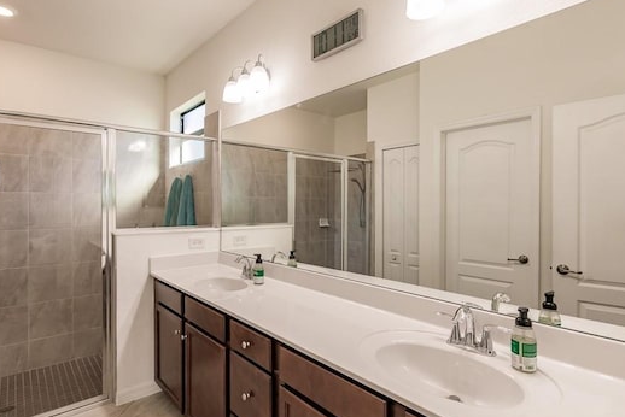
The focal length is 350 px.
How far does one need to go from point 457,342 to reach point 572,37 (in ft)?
3.24

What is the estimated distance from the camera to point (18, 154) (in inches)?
86.4

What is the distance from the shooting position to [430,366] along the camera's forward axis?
44.0 inches

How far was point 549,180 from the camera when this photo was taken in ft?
3.66

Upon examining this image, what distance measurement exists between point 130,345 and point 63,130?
56.5 inches

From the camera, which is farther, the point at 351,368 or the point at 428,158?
the point at 428,158

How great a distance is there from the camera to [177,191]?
105 inches

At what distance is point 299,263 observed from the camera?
2.02 metres

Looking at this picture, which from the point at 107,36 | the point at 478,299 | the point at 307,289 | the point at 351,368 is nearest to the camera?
the point at 351,368

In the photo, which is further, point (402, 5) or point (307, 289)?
point (307, 289)

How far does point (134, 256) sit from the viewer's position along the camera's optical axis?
2189mm

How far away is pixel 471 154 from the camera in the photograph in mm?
1301

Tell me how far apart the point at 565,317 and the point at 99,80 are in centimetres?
381

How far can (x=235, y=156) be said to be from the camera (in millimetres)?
2543

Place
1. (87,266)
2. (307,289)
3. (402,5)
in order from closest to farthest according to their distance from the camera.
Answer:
1. (402,5)
2. (307,289)
3. (87,266)

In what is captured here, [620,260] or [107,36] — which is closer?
[620,260]

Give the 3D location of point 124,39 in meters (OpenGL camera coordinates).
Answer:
(-1.57, 1.41, -2.80)

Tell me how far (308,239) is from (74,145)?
167 centimetres

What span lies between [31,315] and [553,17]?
333cm

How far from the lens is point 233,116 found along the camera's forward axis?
2603mm

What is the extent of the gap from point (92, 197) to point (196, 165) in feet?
2.53

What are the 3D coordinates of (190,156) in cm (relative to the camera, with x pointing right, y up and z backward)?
(-98, 42, -269)

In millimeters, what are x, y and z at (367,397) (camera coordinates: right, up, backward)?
(138, -482, -891)
